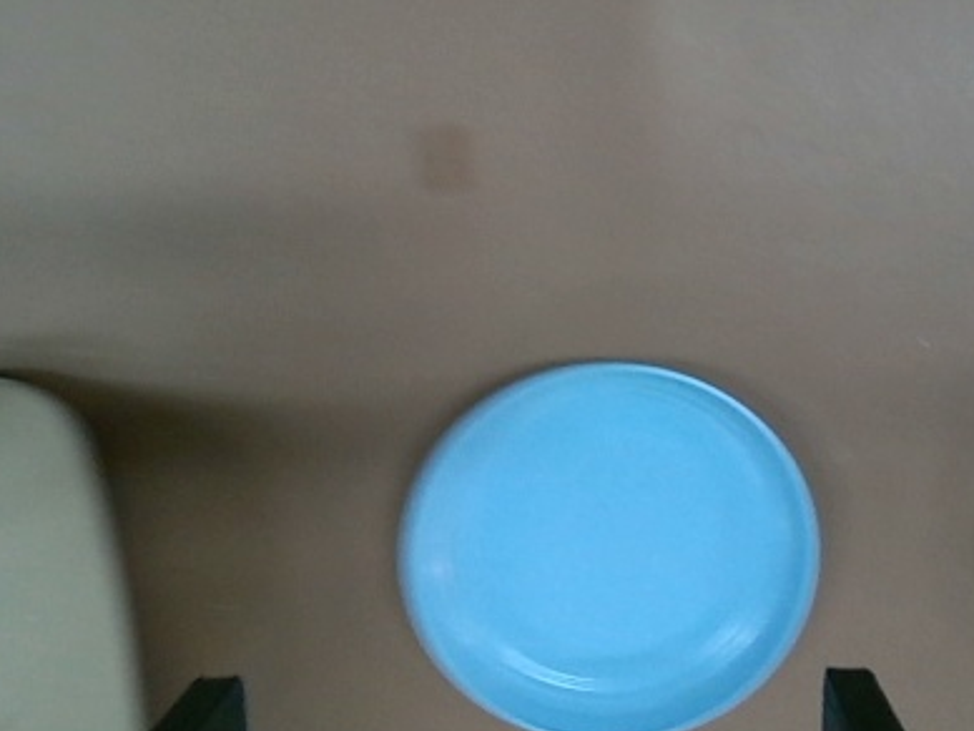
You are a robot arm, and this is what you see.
- how far is the blue plate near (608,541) away from the gripper tips
Report lengths in cm.
- 32.4 cm.
